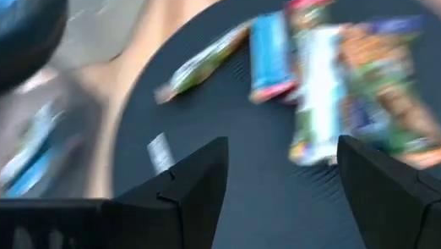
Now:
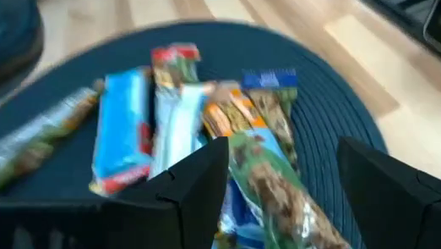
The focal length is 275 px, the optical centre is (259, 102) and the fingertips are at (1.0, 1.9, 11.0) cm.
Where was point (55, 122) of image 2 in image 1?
[216, 49]
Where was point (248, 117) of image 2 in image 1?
[376, 51]
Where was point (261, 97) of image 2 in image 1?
[386, 38]
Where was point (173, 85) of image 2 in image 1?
[310, 26]
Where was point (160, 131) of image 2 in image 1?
[303, 60]
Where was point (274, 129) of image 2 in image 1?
[398, 61]
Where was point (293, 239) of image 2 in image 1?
[407, 132]
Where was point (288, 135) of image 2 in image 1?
[409, 66]
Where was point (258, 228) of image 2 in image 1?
[382, 124]
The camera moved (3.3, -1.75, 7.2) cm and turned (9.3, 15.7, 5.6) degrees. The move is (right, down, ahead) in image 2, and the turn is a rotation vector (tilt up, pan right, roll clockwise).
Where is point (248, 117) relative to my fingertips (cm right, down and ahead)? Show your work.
Match in image 1: (376, 51)
Lens distortion: small
Without the rotation = (376, 51) rotated by (-9.3, -15.7, -5.6) degrees = (290, 92)
Parallax in x = 290 - 248 = 42 px
Pixels from centre = 290 - 259 = 31 px
Depth = (focal length × move right - pixels from centre × move ahead) / parallax = (275 × 3.3 - 31 × 7.2) / 42 = (907.5 - 223.2) / 42 = 684.3 / 42 = 16.3 cm
Right of the camera = (x - centre x) × depth / focal length = (248 - 259) × 16.3 / 275 = -0.7 cm
Down from the camera = (y - centre y) × depth / focal length = (117 - 102) × 16.3 / 275 = 0.9 cm
From the fingertips = (right, down, depth) - fingertips = (-0.7, 0.9, 16.3) - (1.0, 1.9, 11.0) = (-1.7, -1.0, 5.3) cm
Between the fingers? no
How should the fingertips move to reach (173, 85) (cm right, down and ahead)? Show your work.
Match in image 1: (310, 26)
Lens distortion: small
Without the rotation = (310, 26) rotated by (-9.3, -15.7, -5.6) degrees = (228, 72)
Parallax in x = 228 - 173 = 55 px
Pixels from centre = 228 - 259 = -31 px
Depth = (focal length × move right - pixels from centre × move ahead) / parallax = (275 × 3.3 - (-31) × 7.2) / 55 = (907.5 - (-223.2)) / 55 = 1130.7 / 55 = 20.6 cm
Right of the camera = (x - centre x) × depth / focal length = (173 - 259) × 20.6 / 275 = -6.4 cm
Down from the camera = (y - centre y) × depth / focal length = (85 - 102) × 20.6 / 275 = -1.3 cm
From the fingertips = (right, down, depth) - fingertips = (-6.4, -1.3, 20.6) - (1.0, 1.9, 11.0) = (-7.4, -3.2, 9.6) cm
Between the fingers? no
